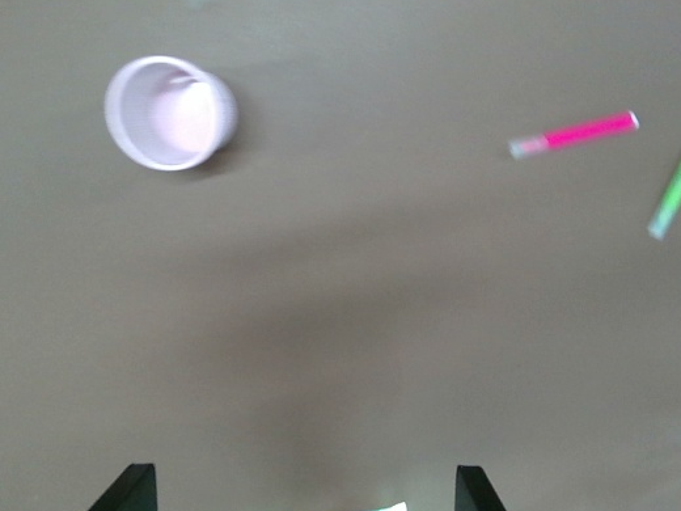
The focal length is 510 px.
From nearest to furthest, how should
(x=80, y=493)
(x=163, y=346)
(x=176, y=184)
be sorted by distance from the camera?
(x=176, y=184)
(x=163, y=346)
(x=80, y=493)

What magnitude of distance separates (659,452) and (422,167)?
50.7 cm

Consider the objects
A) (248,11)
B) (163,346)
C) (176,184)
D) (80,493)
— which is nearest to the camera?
(248,11)

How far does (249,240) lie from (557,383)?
0.41 metres

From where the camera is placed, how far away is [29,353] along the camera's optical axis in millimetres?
569

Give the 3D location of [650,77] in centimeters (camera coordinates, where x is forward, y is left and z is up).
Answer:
(52.1, -31.4, 17.9)

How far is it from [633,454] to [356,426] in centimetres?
37.5

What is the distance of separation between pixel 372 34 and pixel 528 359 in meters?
0.41

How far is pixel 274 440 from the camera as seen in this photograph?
621mm

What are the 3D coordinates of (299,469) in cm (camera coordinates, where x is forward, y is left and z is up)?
(63.5, 5.3, -27.5)

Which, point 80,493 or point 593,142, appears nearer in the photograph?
point 593,142

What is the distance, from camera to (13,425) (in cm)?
59.5

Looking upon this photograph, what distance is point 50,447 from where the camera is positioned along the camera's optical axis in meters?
0.61

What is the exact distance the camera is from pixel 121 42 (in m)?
0.48

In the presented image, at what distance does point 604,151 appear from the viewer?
1.770ft

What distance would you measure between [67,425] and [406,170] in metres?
0.50

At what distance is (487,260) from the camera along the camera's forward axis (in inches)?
22.33

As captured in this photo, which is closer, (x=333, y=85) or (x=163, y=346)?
(x=333, y=85)

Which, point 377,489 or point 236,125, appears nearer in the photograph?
point 236,125

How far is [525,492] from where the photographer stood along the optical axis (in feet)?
2.18

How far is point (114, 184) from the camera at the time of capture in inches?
20.54

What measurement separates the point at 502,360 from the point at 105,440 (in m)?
0.49

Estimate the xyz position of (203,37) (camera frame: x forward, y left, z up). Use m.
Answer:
(0.488, 0.129, 0.205)
